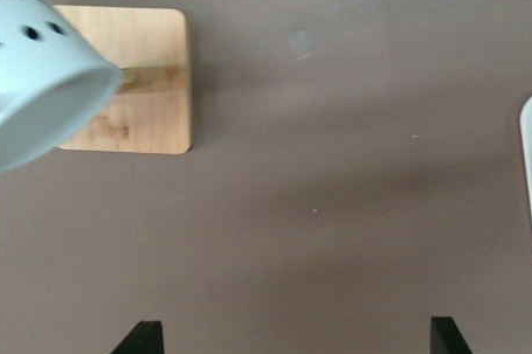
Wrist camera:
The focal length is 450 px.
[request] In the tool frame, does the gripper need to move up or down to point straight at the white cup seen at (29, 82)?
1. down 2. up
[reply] 2
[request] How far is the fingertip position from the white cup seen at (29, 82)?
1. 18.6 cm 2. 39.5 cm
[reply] 1
